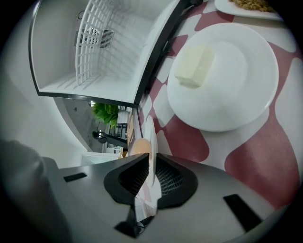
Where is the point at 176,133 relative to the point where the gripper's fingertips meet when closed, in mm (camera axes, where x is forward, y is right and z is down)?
(13, 50, -29)

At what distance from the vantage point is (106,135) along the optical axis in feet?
2.45

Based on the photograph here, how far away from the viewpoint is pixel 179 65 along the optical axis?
8.5cm

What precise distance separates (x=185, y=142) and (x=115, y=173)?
9.8cm

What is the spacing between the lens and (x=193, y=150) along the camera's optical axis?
8.6cm

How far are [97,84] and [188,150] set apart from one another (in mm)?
359

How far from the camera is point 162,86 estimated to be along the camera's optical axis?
176 millimetres

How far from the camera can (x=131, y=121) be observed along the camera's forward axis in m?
0.33

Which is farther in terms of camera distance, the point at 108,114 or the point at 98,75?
the point at 108,114

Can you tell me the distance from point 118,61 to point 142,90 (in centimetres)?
24.8

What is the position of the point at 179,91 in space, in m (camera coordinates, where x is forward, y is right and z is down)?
(0.111, 0.046, -0.047)

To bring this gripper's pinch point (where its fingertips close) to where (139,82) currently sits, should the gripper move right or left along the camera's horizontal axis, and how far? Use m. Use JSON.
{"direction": "left", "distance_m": 0.031}

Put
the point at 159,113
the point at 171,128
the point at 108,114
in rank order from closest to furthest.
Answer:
1. the point at 171,128
2. the point at 159,113
3. the point at 108,114

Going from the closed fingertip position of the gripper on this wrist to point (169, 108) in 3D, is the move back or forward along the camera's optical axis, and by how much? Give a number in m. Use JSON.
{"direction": "forward", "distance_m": 0.037}

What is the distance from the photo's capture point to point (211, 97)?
66mm

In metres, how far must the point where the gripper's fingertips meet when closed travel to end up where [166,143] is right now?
0.05

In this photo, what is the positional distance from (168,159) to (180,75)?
11.4 centimetres

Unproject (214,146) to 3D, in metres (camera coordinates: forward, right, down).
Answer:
(0.063, 0.071, 0.030)

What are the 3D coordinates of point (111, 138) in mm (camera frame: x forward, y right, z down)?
(751, -474, 215)

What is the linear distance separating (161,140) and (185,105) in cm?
9.1

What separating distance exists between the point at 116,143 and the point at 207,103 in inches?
40.77

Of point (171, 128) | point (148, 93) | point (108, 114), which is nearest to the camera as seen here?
point (171, 128)

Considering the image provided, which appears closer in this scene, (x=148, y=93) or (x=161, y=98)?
(x=161, y=98)

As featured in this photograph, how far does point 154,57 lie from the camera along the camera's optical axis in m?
0.15

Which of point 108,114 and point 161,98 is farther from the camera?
point 108,114

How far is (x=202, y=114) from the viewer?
2.88 inches

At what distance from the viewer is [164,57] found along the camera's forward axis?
17.6cm
